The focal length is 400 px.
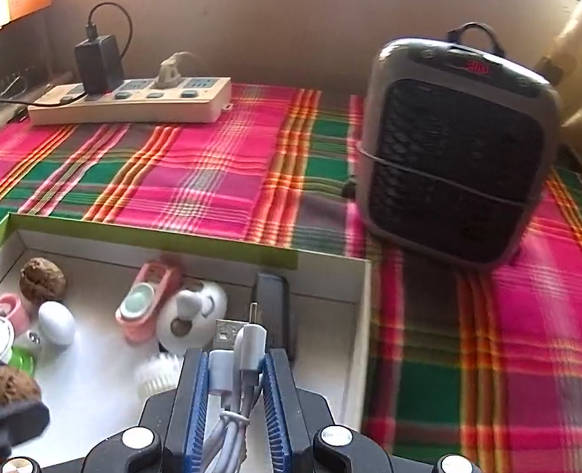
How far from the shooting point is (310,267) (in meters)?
0.21

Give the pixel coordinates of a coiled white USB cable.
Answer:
[237, 377]

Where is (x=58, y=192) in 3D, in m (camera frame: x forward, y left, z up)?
(0.301, 0.200, 0.042)

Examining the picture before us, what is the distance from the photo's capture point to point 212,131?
14.86 inches

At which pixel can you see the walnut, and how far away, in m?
(8, 390), 0.118 m

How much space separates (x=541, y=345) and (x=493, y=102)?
0.480 feet

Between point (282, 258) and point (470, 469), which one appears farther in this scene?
point (282, 258)

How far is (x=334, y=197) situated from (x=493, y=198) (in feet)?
0.42

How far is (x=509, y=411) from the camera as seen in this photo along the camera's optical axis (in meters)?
0.17

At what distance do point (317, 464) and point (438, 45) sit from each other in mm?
205

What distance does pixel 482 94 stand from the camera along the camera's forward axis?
0.586 ft

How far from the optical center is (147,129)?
0.38 meters

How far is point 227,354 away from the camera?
115 mm

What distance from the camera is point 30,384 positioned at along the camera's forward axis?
0.13m

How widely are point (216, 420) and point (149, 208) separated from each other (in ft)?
0.68

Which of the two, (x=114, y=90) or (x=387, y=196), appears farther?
(x=114, y=90)

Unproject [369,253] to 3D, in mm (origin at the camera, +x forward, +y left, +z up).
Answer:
(257, -52, -11)

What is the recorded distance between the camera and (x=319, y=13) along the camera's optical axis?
45.9 centimetres

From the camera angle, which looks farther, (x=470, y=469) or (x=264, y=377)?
(x=264, y=377)
